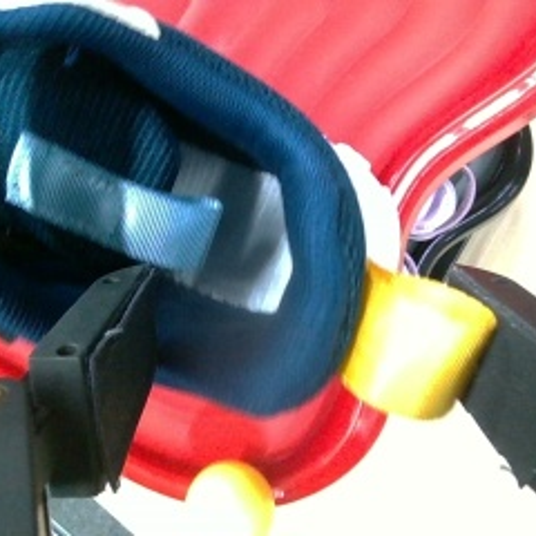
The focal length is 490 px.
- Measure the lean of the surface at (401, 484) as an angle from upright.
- ~90 degrees.
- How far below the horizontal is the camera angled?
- ~71 degrees.
